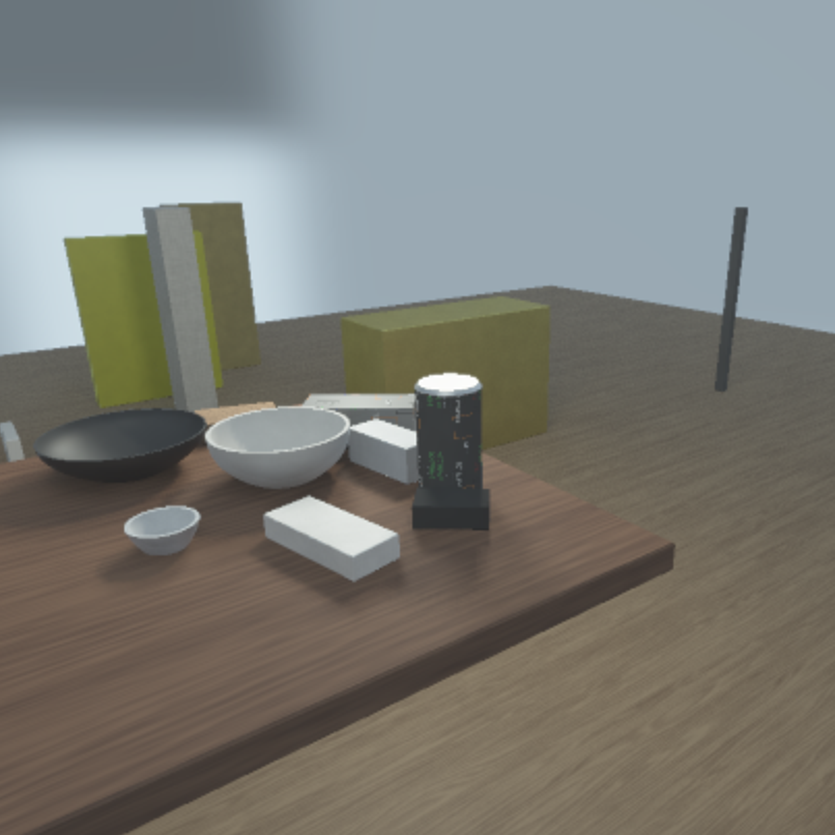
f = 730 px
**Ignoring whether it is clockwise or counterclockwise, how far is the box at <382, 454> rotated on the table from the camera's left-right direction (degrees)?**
48°

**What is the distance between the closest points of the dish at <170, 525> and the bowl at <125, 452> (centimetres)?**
9.6cm

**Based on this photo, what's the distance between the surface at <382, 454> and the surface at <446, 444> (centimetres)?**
12.4cm

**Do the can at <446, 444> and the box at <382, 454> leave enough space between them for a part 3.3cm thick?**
no

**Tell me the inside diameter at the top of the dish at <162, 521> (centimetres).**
5.6cm

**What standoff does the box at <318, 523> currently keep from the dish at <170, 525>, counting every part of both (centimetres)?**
5.6cm

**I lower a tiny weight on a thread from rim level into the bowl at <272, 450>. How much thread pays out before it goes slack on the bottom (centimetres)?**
5.0cm

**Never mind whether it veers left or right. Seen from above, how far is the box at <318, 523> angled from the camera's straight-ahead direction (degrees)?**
44°

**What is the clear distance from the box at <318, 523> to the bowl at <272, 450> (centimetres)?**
4.8cm

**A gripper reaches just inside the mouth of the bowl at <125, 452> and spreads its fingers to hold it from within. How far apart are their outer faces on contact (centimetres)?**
17.1cm

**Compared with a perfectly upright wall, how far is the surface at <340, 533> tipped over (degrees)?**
90°

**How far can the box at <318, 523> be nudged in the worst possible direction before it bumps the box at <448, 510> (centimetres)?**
4.5cm

